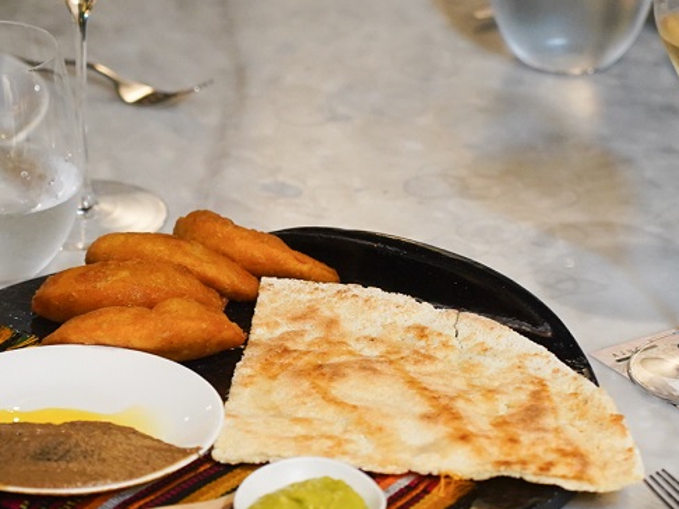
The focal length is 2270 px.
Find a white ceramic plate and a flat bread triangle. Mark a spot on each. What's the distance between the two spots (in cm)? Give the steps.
White ceramic plate: at (80, 390), depth ~ 104.0 cm
Flat bread triangle: at (414, 392), depth ~ 102.0 cm
Gap across the image ~ 15.1 cm
Depth gap = 104.0 - 102.0 = 2.0 cm
Distance = sqrt(gap across the image**2 + depth gap**2) = sqrt(15.1**2 + 2.0**2) = 15.2 cm
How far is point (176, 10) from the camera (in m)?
1.574
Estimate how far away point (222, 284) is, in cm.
112.0
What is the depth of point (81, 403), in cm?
103.3
